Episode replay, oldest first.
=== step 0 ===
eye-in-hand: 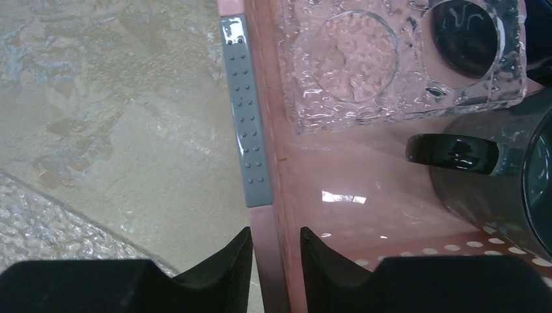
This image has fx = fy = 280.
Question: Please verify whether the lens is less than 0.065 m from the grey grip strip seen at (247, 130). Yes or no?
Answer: No

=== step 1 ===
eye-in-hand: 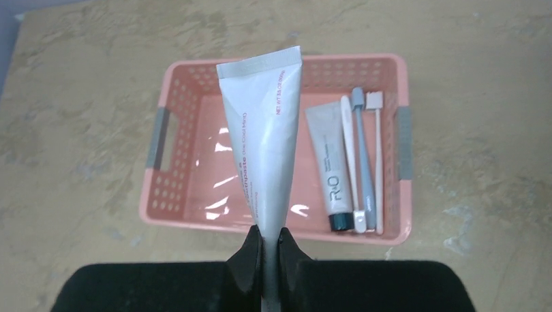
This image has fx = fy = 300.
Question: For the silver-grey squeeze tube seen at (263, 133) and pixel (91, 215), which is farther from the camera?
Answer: Pixel (91, 215)

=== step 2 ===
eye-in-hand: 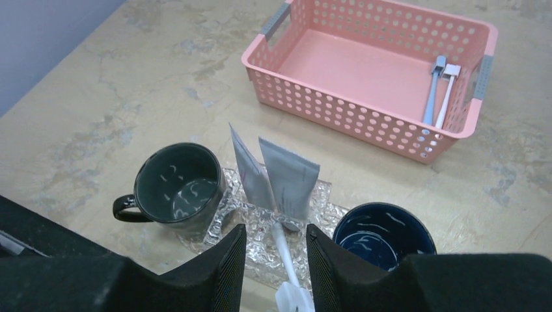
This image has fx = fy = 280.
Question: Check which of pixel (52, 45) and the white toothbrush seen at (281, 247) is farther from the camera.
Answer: Pixel (52, 45)

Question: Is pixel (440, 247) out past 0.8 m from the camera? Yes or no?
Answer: No

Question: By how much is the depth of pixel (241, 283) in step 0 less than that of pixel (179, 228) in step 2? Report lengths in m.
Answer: 0.198 m

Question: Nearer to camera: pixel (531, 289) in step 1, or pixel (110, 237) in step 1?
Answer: Pixel (531, 289) in step 1

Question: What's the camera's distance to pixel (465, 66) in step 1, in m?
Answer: 0.394 m

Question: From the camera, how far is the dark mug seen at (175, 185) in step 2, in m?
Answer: 0.355 m

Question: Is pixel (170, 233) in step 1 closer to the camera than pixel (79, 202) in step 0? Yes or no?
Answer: No

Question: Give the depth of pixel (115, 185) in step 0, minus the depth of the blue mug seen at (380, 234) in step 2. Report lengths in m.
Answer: -0.105 m

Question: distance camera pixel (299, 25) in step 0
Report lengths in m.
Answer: 0.116 m

